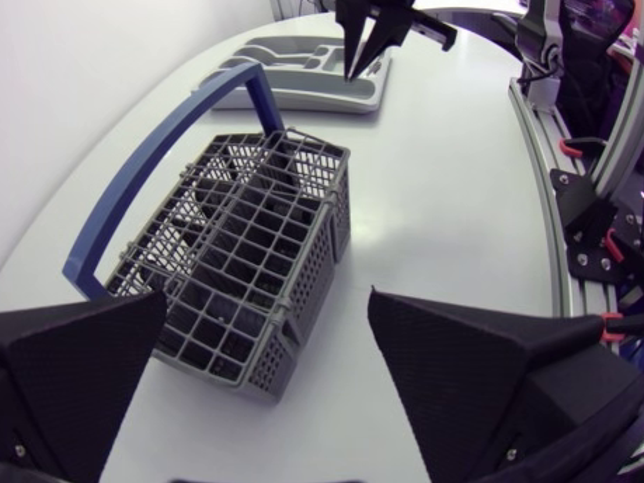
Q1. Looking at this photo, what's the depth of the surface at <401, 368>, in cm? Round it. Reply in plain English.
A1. The range from the camera to the surface at <401, 368> is 9 cm.

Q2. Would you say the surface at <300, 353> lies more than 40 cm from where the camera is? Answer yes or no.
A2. No

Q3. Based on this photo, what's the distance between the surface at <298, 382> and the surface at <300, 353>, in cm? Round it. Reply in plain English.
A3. The surface at <298, 382> and the surface at <300, 353> sit about 3 cm from each other.

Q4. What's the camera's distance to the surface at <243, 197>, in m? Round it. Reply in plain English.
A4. From where the picture was taken, the surface at <243, 197> is about 0.25 m away.

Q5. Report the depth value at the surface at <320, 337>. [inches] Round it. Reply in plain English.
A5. The surface at <320, 337> has a depth from the camera of 12 in.

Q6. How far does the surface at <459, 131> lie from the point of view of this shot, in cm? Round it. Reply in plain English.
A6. The estimated depth of the surface at <459, 131> from the camera is 46 cm.

